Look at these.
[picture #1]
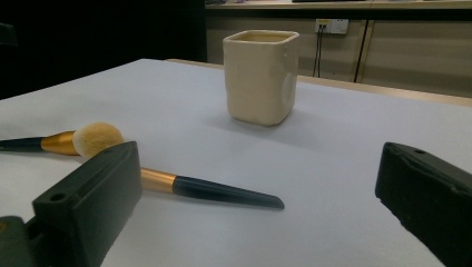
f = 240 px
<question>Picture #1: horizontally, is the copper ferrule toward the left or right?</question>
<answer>left</answer>
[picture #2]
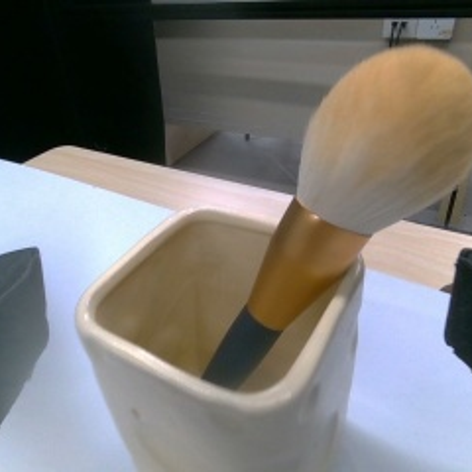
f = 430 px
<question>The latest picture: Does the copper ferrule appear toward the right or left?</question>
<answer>right</answer>
